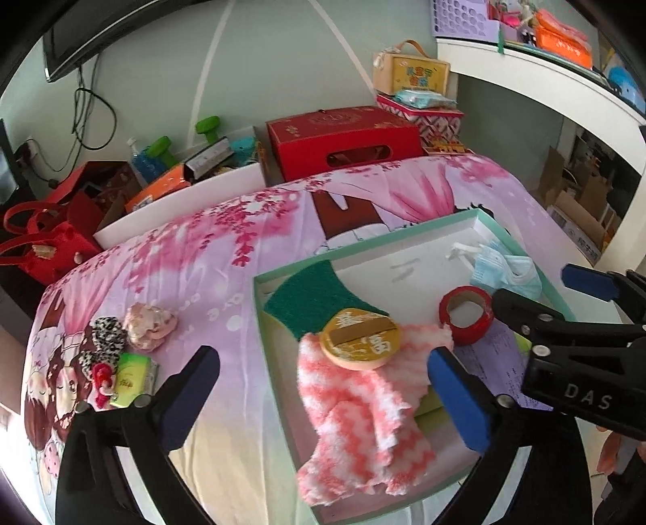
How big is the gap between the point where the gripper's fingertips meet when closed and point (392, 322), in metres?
0.055

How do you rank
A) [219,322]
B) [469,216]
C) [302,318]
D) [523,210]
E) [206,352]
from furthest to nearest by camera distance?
[523,210] → [469,216] → [219,322] → [302,318] → [206,352]

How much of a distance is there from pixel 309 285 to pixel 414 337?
100 millimetres

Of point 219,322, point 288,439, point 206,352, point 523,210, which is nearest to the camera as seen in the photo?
point 206,352

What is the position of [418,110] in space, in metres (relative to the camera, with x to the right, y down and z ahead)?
(0.243, -0.419, 0.484)

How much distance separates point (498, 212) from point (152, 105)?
0.838m

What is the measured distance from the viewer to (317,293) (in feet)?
0.692

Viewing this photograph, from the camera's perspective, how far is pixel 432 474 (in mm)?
131

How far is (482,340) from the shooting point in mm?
173

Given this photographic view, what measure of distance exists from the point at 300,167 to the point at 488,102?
917 mm

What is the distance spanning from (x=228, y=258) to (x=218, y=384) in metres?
0.163

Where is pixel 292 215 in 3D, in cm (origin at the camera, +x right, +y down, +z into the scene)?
(-4.1, -8.9, 34.5)

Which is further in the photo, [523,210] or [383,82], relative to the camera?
[383,82]

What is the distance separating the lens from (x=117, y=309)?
268 millimetres

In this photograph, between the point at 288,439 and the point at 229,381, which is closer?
the point at 288,439

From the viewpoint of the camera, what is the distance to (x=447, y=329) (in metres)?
0.163

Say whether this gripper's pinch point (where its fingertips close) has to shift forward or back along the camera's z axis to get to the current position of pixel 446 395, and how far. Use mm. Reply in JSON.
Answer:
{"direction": "back", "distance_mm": 45}

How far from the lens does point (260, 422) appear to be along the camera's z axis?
177mm

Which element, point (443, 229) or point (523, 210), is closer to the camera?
point (443, 229)

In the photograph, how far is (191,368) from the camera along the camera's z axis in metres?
0.084

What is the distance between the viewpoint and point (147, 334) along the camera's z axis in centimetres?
20.7

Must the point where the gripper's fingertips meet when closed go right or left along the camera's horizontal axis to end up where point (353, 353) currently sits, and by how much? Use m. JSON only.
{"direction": "right", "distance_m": 0.019}

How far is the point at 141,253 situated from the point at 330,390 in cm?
38.2

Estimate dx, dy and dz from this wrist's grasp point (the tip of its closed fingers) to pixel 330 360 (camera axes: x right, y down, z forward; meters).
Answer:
(0.005, 0.018, 0.021)

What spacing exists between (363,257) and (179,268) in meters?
0.247

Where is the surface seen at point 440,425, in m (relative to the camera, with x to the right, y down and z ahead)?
(0.094, 0.117, 0.155)

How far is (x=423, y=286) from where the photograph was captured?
0.240 meters
